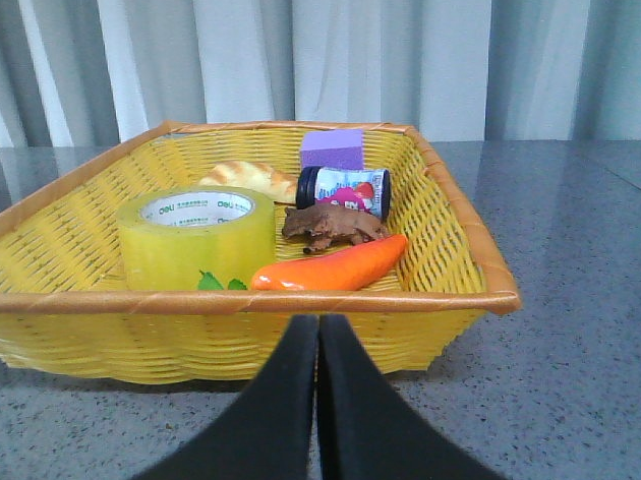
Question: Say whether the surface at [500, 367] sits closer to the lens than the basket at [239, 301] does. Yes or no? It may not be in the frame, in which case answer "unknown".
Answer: No.

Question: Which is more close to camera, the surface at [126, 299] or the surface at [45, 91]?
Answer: The surface at [126, 299].

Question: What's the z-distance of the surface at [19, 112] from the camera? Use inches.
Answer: 29.0 in.

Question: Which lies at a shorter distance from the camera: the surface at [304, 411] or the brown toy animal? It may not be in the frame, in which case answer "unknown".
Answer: The surface at [304, 411].

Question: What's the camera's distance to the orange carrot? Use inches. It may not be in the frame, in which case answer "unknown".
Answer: 12.1 in.

